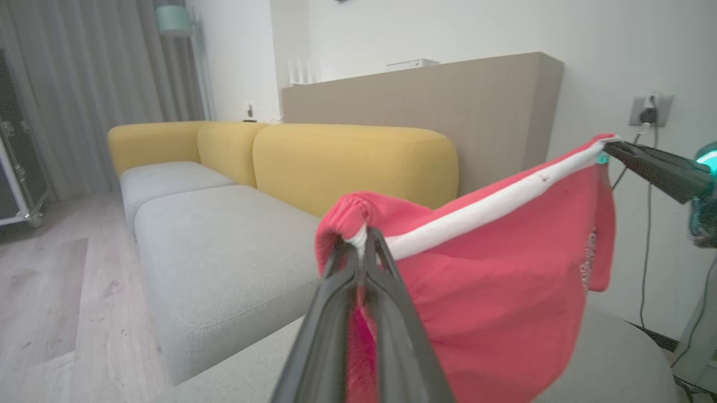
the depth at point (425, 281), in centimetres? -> 11.9 centimetres.
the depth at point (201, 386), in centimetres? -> 38.1 centimetres.
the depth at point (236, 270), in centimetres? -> 68.4 centimetres.
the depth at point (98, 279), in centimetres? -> 126.2 centimetres.
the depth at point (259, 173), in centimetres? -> 153.9 centimetres.
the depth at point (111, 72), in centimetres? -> 251.5 centimetres.
